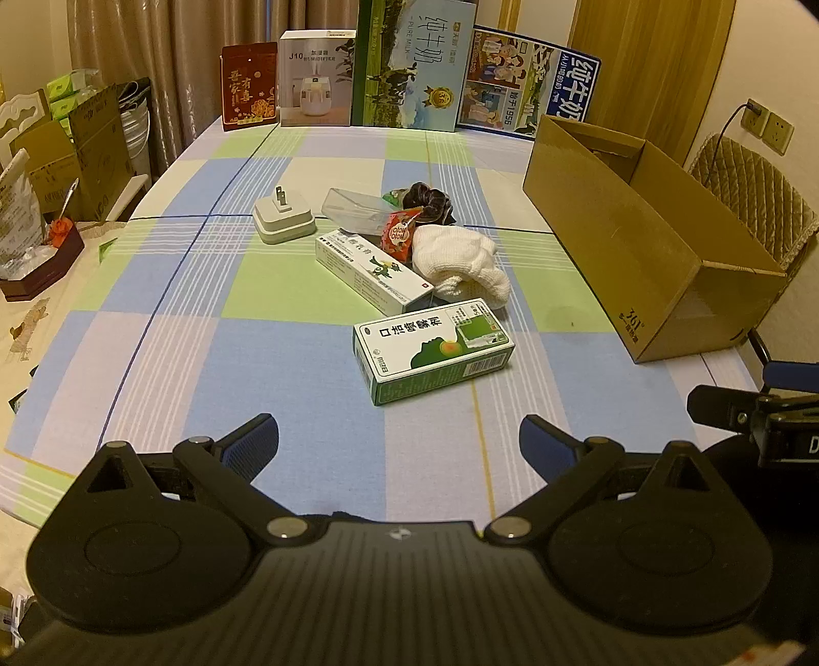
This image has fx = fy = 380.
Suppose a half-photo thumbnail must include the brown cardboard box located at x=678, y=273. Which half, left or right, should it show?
right
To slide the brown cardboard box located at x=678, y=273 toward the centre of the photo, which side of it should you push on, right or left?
right
